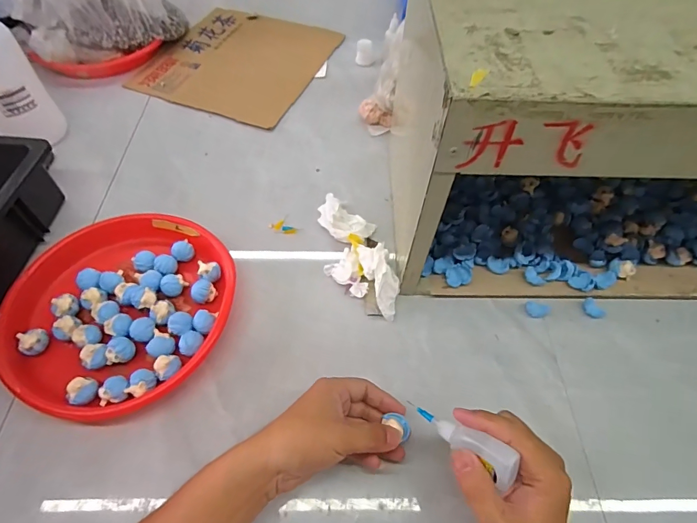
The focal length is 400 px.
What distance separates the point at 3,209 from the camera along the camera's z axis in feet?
1.507

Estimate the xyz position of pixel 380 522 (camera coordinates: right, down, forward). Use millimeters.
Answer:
(30, 244, 376)

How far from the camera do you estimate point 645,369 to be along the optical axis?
463mm

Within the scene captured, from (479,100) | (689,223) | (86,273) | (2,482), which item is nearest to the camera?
(479,100)

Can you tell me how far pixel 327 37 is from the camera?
0.843 m

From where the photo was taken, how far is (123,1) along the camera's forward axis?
0.757 metres

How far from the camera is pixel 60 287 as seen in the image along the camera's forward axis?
50.9 centimetres

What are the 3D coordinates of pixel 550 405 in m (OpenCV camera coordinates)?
(0.220, 0.158, 0.440)

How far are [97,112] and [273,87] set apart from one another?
0.303 meters

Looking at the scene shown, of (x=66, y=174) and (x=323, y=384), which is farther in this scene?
(x=66, y=174)

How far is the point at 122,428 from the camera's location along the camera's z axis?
41.5 cm

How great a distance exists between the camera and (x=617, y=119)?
0.972 feet

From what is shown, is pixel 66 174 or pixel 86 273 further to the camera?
pixel 66 174

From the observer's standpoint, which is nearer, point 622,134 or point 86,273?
point 622,134

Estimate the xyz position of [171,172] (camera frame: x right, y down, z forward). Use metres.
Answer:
(-0.277, -0.140, 0.630)

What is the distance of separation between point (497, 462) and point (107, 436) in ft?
1.232

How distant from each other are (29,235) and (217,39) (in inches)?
21.49

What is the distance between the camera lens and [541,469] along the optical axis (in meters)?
0.299

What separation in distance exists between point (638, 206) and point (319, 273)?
1.483 feet

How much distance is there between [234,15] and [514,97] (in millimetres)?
808

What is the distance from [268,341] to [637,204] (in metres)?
0.534

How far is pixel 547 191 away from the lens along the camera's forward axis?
0.573m

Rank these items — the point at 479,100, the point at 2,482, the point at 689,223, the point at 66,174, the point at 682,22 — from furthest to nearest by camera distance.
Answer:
the point at 66,174
the point at 689,223
the point at 2,482
the point at 682,22
the point at 479,100
